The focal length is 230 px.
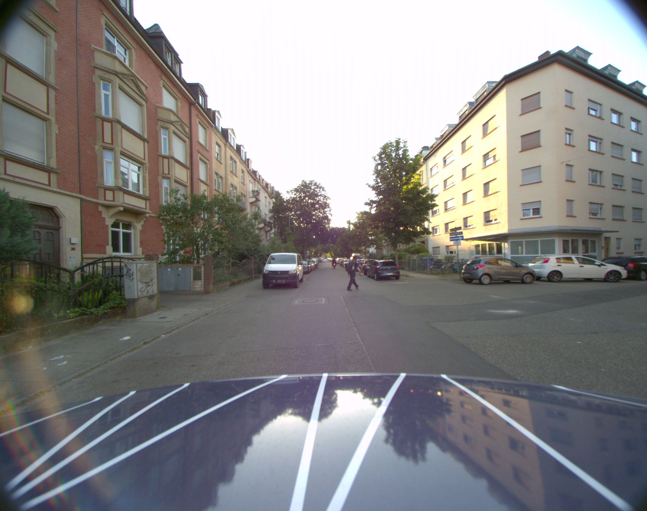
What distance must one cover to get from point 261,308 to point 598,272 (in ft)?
57.0

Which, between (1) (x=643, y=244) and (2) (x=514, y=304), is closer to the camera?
(2) (x=514, y=304)

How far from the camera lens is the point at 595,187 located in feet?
62.9

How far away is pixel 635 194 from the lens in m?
21.7

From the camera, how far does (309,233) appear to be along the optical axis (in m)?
39.2

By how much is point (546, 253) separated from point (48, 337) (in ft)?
86.8

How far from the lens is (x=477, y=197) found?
2337 cm

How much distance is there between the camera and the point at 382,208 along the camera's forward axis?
16651 mm

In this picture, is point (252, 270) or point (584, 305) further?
point (252, 270)

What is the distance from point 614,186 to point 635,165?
3025 millimetres

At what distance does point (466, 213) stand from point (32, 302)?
30.3m

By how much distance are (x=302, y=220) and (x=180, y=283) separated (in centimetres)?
2760

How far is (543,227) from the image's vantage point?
704 inches

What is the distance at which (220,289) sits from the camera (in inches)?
458

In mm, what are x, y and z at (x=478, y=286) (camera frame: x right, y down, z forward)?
(8416, 1709, 12394)

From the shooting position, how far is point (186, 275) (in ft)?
34.4

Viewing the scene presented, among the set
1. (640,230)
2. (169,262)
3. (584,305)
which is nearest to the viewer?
(584,305)

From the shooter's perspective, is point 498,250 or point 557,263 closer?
point 557,263

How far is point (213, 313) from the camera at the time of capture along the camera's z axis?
24.1 feet

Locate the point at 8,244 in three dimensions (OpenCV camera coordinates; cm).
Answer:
(-532, -19, 394)

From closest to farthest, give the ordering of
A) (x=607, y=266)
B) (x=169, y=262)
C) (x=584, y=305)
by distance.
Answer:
(x=584, y=305) → (x=169, y=262) → (x=607, y=266)

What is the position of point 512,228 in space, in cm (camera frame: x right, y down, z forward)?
(1591, -227, 1923)

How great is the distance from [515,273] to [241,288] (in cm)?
1486
